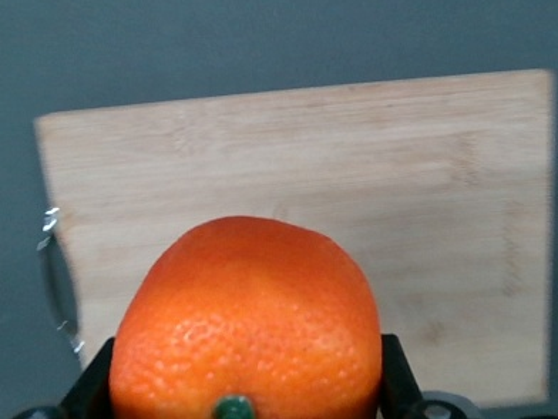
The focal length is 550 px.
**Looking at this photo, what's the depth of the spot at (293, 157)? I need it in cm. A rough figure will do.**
That's 36 centimeters.

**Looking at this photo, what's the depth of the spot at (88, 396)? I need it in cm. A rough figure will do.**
That's 13 centimeters.

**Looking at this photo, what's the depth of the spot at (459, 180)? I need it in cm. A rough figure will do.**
That's 36 centimeters.

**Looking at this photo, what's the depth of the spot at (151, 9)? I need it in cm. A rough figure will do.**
That's 34 centimeters.

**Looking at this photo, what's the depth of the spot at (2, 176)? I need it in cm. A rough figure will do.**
That's 38 centimeters.

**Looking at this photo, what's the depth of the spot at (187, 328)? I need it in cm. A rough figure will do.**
That's 12 centimeters.

